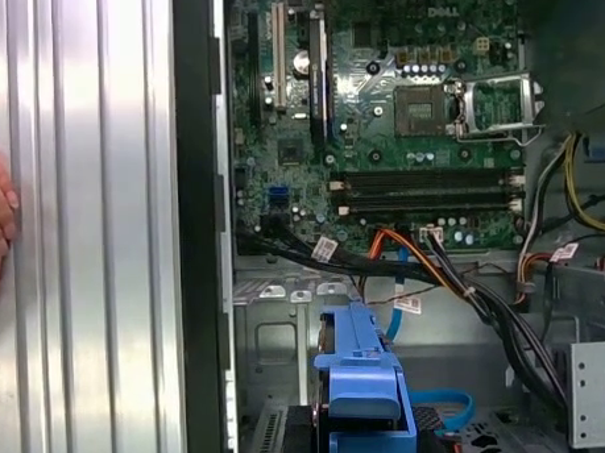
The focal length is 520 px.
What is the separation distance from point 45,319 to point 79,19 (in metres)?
0.271

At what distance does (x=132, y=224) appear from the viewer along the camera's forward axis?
18.52 inches

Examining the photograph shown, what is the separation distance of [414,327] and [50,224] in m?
0.337

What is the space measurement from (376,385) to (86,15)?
0.465 m

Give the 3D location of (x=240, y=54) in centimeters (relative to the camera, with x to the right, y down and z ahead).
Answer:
(-5.2, -14.6, 44.7)

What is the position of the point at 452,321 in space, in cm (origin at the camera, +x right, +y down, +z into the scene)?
(13.4, 8.5, 46.0)

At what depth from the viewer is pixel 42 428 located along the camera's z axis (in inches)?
18.59

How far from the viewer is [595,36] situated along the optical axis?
1.084 feet

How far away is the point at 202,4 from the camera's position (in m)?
0.289

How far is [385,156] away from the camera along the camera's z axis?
443mm

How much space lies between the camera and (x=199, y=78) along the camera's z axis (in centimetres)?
28.9

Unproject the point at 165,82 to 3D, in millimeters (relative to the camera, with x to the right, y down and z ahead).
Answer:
(-121, -128, 471)

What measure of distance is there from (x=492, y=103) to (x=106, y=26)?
347mm

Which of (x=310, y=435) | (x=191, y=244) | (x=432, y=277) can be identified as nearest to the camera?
(x=310, y=435)

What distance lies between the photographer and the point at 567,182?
41.3 cm

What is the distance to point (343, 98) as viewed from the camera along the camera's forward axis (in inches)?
17.52

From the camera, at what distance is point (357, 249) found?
437 mm

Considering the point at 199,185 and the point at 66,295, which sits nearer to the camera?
the point at 199,185

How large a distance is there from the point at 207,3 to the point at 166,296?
0.266 m

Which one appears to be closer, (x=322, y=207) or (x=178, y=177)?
(x=178, y=177)

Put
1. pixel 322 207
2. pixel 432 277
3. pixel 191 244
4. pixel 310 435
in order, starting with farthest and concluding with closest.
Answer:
pixel 322 207 > pixel 432 277 > pixel 191 244 > pixel 310 435

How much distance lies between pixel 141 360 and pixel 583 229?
40.2cm

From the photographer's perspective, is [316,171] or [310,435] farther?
[316,171]
